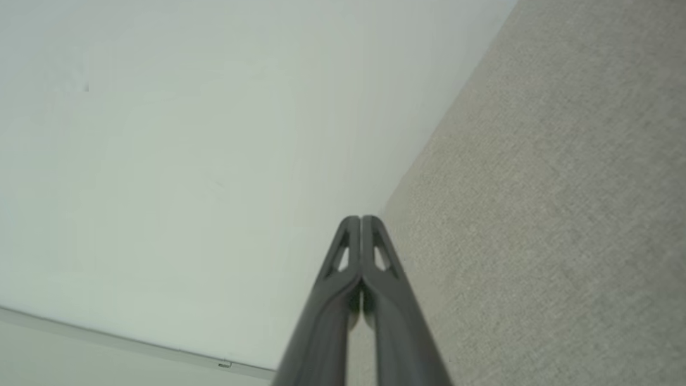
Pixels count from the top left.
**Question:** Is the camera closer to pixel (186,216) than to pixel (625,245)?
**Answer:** Nope

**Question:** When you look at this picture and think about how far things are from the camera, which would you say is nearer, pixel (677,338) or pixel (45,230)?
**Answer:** Pixel (677,338)

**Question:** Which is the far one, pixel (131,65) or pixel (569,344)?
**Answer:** Pixel (131,65)

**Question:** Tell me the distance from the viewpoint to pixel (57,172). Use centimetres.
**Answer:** 69.4 cm

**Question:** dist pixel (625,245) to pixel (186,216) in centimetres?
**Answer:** 76.6 cm

